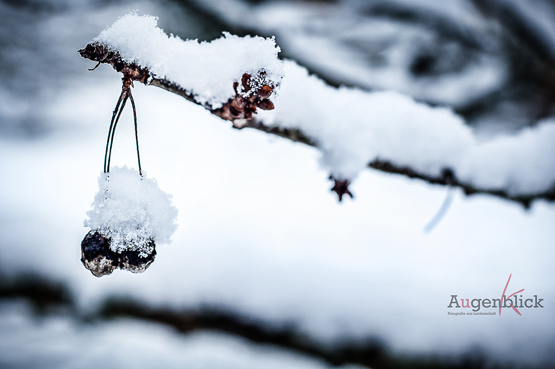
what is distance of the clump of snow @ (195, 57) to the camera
~6.9 cm.

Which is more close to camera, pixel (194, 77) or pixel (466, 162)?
Pixel (194, 77).

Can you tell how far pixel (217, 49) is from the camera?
~7.0 cm.

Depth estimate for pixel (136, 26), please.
~6.6 cm.

